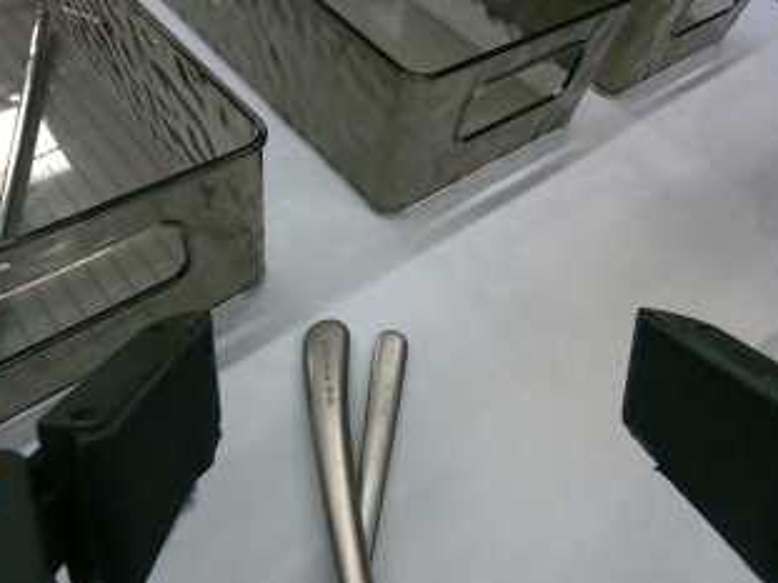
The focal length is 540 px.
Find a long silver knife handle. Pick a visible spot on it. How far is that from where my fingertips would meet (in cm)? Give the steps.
Where the fingertips would meet: pixel (426, 336), depth ≈ 11.4 cm
Long silver knife handle: pixel (389, 351), depth ≈ 21.7 cm
Ahead = object depth − fingertip depth = 21.7 − 11.4 = 10.3 cm
Right of the fingertips ≈ -0.6 cm
Down from the fingertips ≈ 1.3 cm
Straight-line distance = √(ahead² + right² + down²) = √(10.3² + (-0.6)² + 1.3²) = 10.4 cm
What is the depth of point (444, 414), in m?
0.208
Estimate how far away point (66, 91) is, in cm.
27.5
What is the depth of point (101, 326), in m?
0.178
